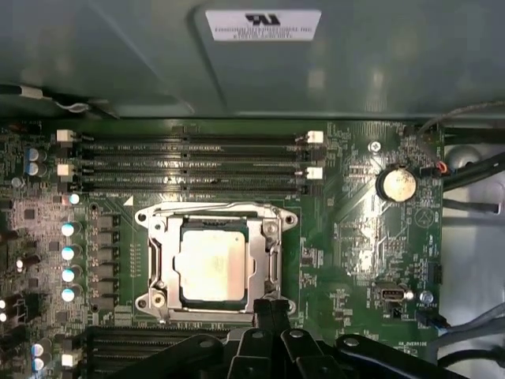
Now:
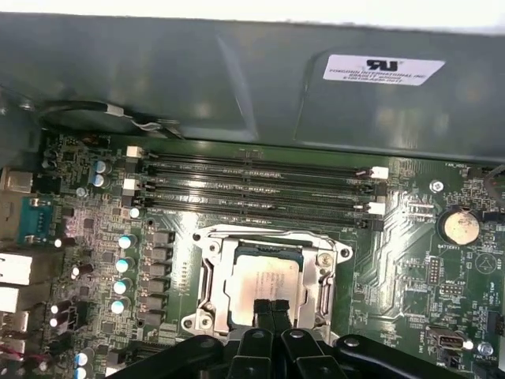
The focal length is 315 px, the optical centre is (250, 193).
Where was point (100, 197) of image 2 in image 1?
[38, 186]
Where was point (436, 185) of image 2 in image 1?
[374, 145]
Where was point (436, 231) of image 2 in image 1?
[377, 190]
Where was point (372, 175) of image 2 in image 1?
[308, 140]
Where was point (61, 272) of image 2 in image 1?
[6, 267]
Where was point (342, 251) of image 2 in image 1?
[288, 218]
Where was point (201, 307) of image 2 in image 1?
[153, 286]
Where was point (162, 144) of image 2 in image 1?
[96, 125]
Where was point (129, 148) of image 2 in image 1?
[58, 132]
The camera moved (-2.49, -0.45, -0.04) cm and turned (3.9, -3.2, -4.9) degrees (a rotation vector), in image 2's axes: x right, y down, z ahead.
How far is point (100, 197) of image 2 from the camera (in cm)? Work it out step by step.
Match in image 1: (38, 186)
Lens distortion: small
With the camera's turn undone = (38, 186) rotated by (-3.9, 3.2, 4.9) degrees = (63, 191)
Shift in x = 63 - 100 = -37 px
Pixels from centre = 63 - 250 = -187 px
Depth = (focal length * move right - pixels from centre * move ahead) / shift = (315 * (-2.49) - (-187) * (-0.04)) / (-37) = (-784.35 - 7.48) / (-37) = -791.83 / (-37) = 21.4 cm
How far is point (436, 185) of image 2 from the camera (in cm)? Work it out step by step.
Match in image 1: (374, 145)
Lens distortion: small
With the camera's turn undone = (374, 145) rotated by (-3.9, 3.2, 4.9) degrees = (397, 178)
Shift in x = 397 - 436 = -39 px
Pixels from centre = 397 - 250 = 147 px
Depth = (focal length * move right - pixels from centre * move ahead) / shift = (315 * (-2.49) - 147 * (-0.04)) / (-39) = (-784.35 - (-5.88)) / (-39) = -778.47 / (-39) = 20.0 cm
